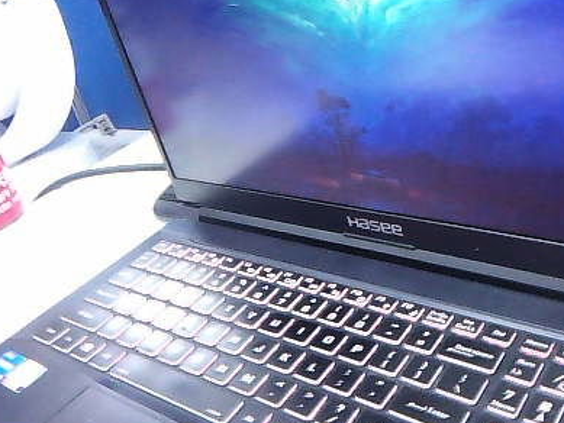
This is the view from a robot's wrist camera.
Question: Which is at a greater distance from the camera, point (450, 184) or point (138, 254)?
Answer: Point (138, 254).

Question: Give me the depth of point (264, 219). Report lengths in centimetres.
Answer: Roughly 43.2 cm.

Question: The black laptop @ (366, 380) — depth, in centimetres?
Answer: Roughly 30.2 cm.

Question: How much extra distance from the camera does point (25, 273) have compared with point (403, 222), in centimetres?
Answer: Roughly 16.3 cm.

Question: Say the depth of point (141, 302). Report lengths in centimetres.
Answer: Roughly 41.1 cm.

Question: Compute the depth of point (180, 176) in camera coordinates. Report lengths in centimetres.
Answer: Roughly 47.1 cm.

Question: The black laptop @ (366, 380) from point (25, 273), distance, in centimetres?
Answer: Roughly 31.5 cm.

